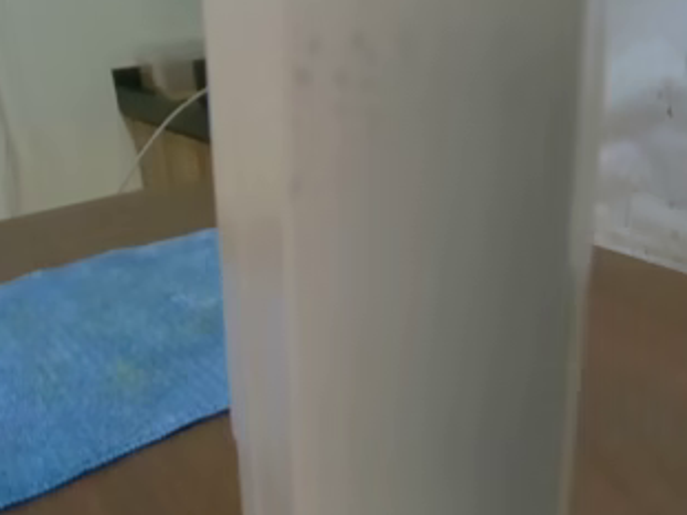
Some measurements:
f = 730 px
Prompt: Depth estimate for point [215, 330], please. Measure in centimeters.
Response: 49.6cm.

Prompt: In the actual world, the blue cloth near [56, 394] is how far from point [199, 449]? Measure in centimeters.
Response: 11.5cm.

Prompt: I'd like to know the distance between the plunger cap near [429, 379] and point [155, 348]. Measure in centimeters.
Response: Not visible.

